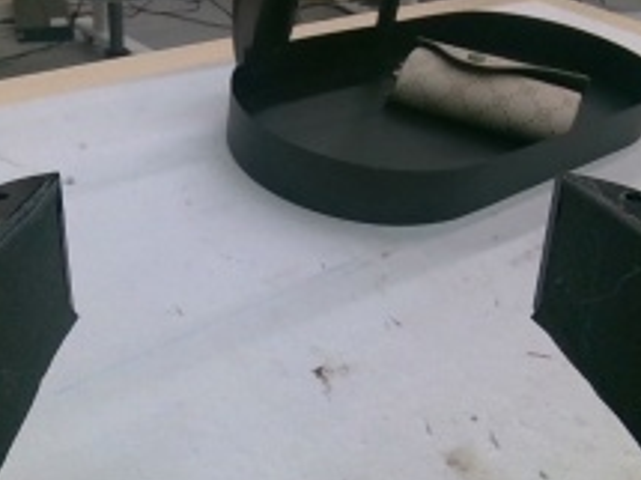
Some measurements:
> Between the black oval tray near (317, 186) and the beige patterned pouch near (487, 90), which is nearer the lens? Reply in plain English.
The black oval tray is closer.
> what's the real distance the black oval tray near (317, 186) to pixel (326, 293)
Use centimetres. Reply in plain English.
Roughly 5.7 centimeters.
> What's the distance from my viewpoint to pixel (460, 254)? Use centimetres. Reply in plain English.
The camera is 29.3 centimeters from pixel (460, 254).
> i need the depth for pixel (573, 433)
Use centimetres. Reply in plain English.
Roughly 22.4 centimeters from the viewpoint.
